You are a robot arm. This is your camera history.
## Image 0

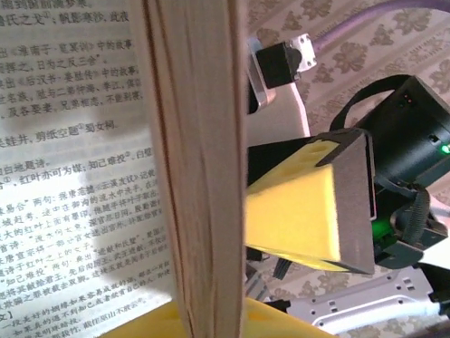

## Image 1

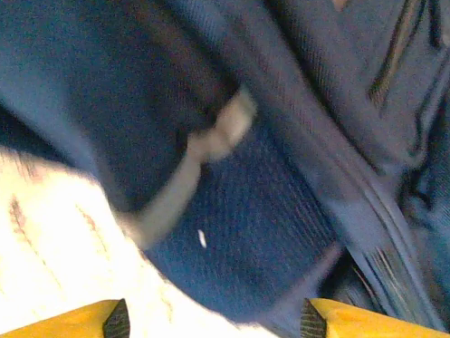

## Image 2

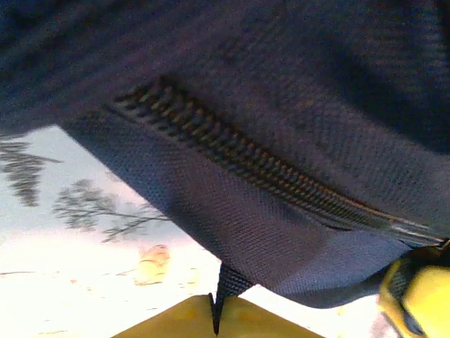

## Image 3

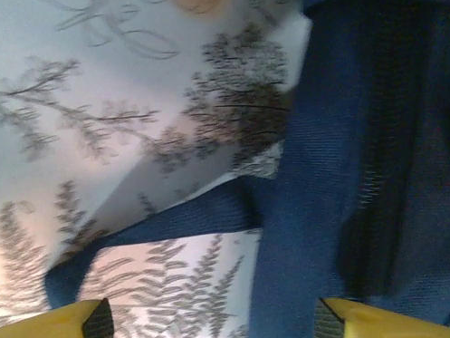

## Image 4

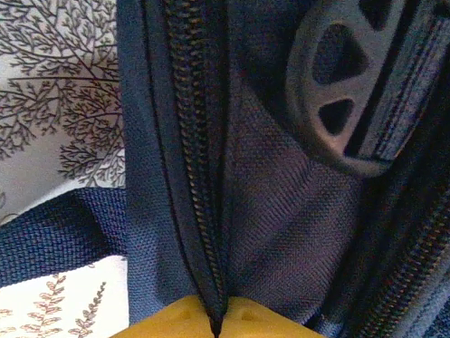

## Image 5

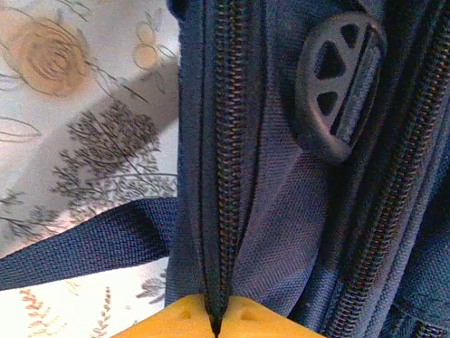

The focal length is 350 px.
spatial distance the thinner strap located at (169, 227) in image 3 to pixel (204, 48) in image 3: 7.3 centimeters
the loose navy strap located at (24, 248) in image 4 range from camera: 9.9 centimeters
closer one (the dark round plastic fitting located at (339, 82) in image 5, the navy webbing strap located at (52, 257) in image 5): the dark round plastic fitting
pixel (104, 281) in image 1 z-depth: 18.8 centimeters
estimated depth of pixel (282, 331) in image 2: 7.0 centimeters
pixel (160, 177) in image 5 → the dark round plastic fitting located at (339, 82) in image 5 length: 11.1 centimeters
